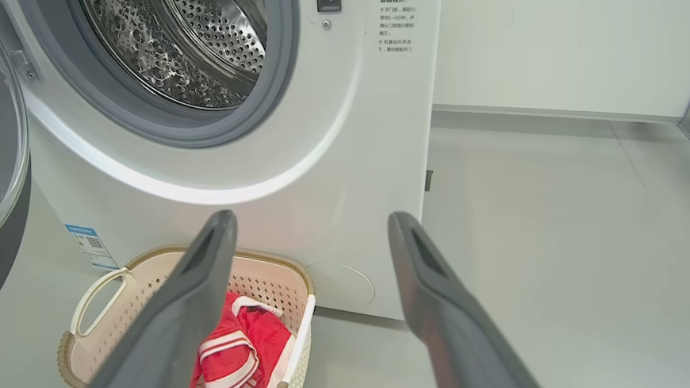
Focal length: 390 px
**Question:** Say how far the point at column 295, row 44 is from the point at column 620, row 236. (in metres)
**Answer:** 0.651 metres

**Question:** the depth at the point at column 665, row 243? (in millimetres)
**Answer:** 688 millimetres

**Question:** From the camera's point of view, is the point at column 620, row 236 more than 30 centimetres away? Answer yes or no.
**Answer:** yes

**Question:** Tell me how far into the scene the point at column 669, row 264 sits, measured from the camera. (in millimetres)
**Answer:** 652 millimetres

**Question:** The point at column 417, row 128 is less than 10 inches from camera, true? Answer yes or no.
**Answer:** no

